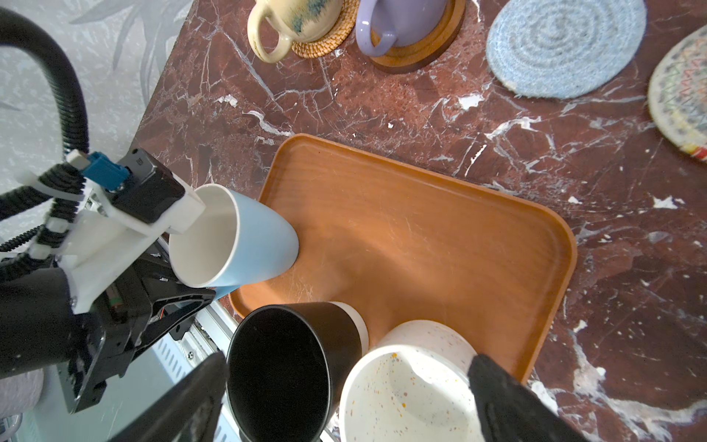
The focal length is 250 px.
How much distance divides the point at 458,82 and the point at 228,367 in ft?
1.02

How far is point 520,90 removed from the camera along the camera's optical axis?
218 millimetres

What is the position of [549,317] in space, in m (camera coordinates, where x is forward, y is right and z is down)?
(0.182, 0.151, 0.065)

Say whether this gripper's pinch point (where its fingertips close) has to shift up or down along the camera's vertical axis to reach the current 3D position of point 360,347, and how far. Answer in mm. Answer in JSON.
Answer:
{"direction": "down", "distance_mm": 48}

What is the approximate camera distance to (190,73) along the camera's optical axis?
0.44 m

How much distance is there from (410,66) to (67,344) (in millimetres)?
345

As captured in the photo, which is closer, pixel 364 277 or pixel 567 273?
pixel 567 273

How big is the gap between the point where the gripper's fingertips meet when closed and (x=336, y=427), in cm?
21.3

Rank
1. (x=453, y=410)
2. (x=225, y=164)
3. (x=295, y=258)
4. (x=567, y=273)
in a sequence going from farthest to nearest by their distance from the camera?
(x=225, y=164) → (x=295, y=258) → (x=453, y=410) → (x=567, y=273)

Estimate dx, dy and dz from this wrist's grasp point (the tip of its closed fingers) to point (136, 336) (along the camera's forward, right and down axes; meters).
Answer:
(0.073, -0.138, 0.021)

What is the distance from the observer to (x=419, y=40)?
0.26 meters

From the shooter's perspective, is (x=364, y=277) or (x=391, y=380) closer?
(x=391, y=380)

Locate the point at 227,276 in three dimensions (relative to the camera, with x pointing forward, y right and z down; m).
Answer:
(0.203, -0.095, 0.041)

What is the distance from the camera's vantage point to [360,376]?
16.2cm

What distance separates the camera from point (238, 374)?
0.19m

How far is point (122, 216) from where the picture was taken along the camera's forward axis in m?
0.15

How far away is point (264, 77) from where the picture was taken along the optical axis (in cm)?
36.2

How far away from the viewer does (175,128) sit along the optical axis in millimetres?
439

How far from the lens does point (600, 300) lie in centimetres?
18.4

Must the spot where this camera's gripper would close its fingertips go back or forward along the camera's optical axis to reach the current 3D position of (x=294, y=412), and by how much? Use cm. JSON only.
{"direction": "forward", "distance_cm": 9.7}

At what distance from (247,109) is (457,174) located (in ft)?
1.00

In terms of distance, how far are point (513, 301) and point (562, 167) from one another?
4.33 inches

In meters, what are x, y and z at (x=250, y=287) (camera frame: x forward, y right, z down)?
(0.317, -0.119, 0.076)

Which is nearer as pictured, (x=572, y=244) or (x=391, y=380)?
(x=572, y=244)

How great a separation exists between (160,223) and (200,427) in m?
0.13

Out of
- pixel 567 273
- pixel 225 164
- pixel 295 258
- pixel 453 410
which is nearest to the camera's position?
pixel 567 273

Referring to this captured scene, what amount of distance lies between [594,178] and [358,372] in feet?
0.74
